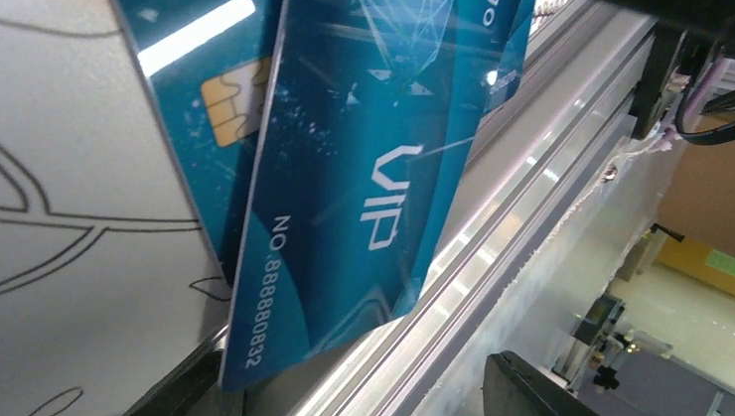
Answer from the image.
- Based on this photo, what's the distance between the spot at pixel column 582, row 96 and the spot at pixel column 615, row 125?
[1] 1.4 inches [2] 2.0 inches [3] 2.9 inches [4] 4.2 inches
- 3
- At what distance from the camera does the spot at pixel column 457, row 387 appear?
[1] 7.4 inches [2] 3.5 inches [3] 15.7 inches [4] 33.4 inches
- 1
- Estimate, in the real 3D scene, the distance from the spot at pixel column 272, row 309 to the spot at pixel column 476, row 171.
[1] 5.3 inches [2] 3.1 inches
- 2
- If you measured straight from the spot at pixel column 457, row 387 to the spot at pixel column 649, row 67 with a ruler, what would you get?
[1] 6.7 inches [2] 17.3 inches [3] 27.9 inches [4] 10.8 inches
- 1
- Identify whichever of the spot at pixel column 649, row 67 and the spot at pixel column 476, row 171 lies farther from the camera.
[1] the spot at pixel column 649, row 67 [2] the spot at pixel column 476, row 171
- 1
- Estimate how far from the lens the spot at pixel column 615, row 125 is.
[1] 23.0 inches [2] 8.2 inches [3] 4.9 inches [4] 13.7 inches
- 2
